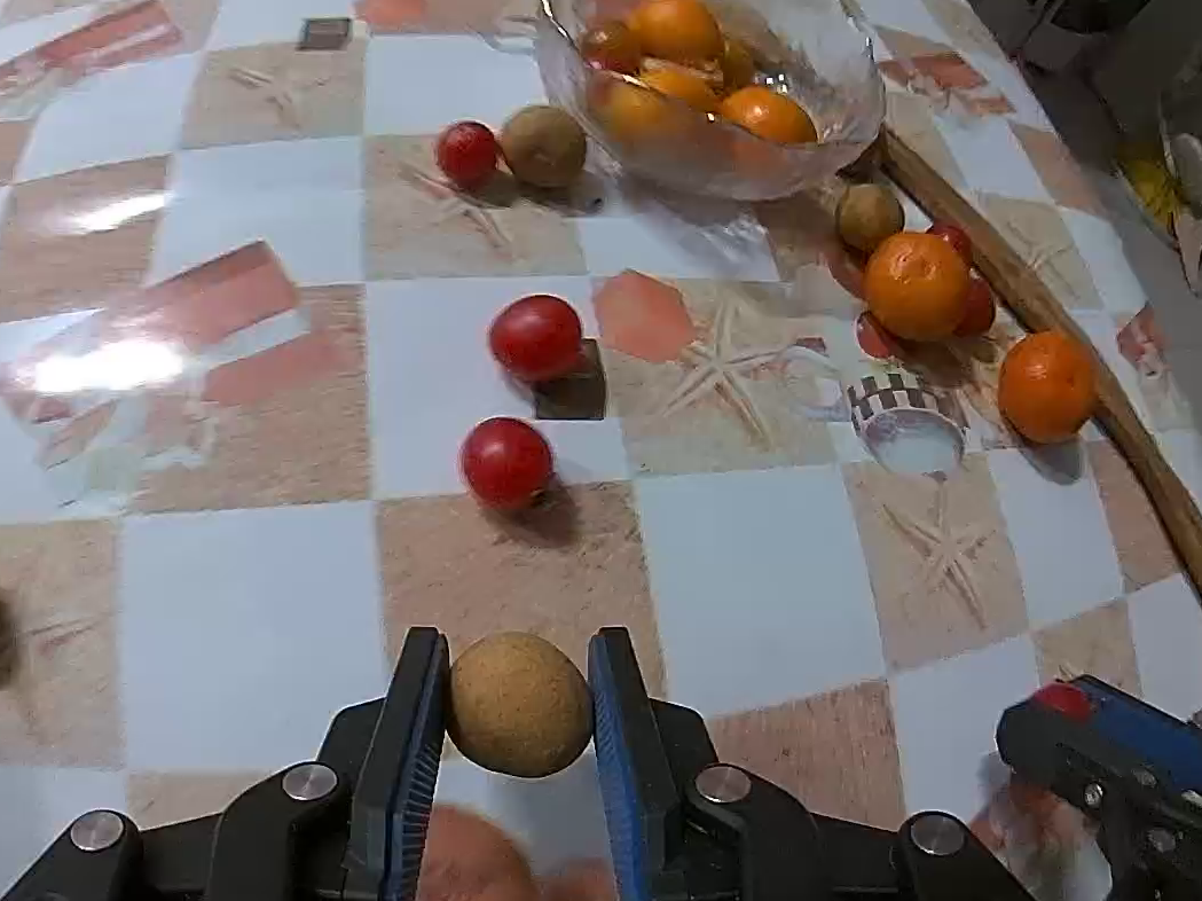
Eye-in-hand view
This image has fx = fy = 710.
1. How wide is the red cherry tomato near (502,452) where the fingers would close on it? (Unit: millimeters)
21 mm
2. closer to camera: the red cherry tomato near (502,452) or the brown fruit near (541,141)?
the red cherry tomato
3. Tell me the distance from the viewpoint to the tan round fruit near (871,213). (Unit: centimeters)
20.9 cm
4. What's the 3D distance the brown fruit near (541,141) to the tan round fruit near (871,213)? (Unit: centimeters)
11.4 cm
